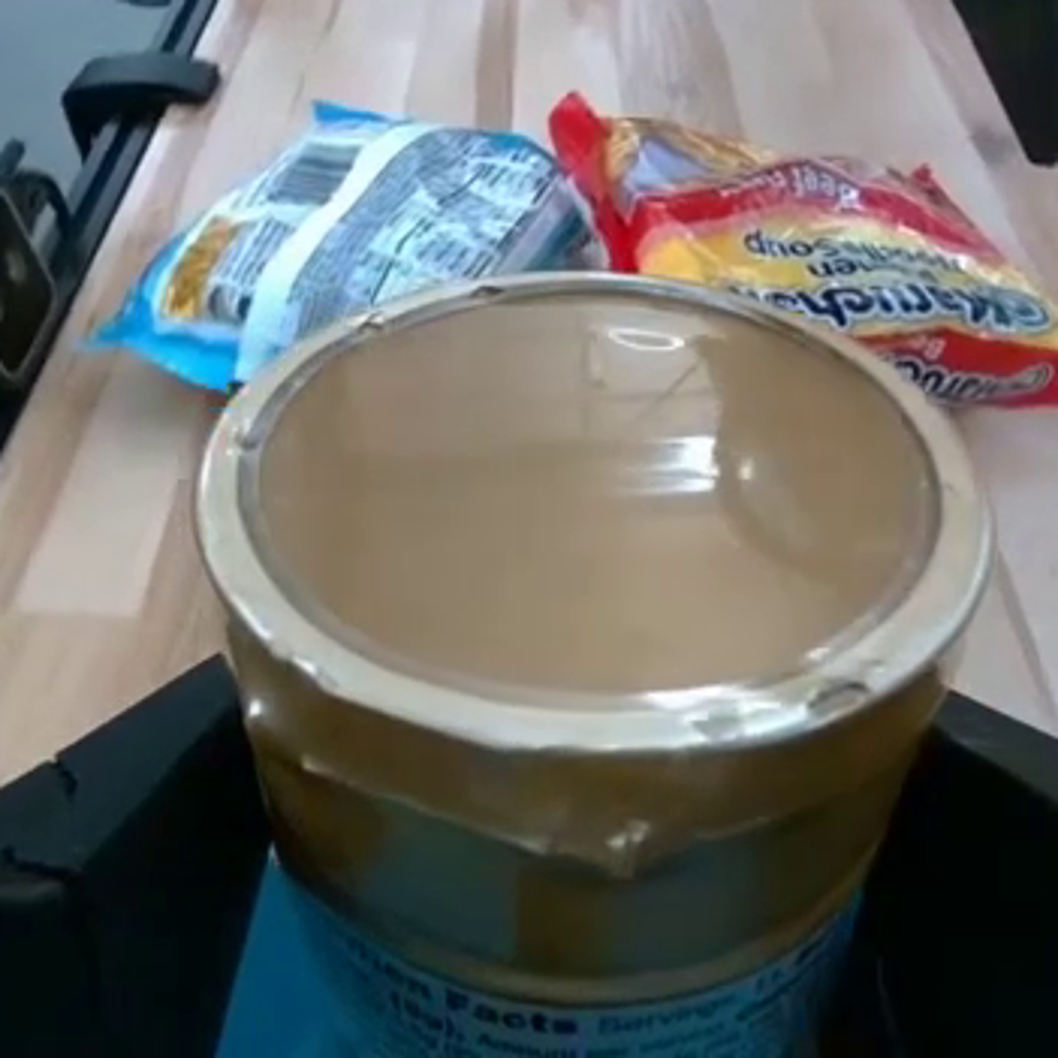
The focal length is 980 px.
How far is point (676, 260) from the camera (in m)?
0.25
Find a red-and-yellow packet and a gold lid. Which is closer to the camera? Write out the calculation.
Red-and-yellow packet: pixel (839, 239), depth ≈ 26.6 cm
Gold lid: pixel (598, 525), depth ≈ 8.1 cm
Comparison: 8.1 < 26.6
Answer: gold lid
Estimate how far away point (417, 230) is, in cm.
27.5
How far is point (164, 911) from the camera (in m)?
0.07
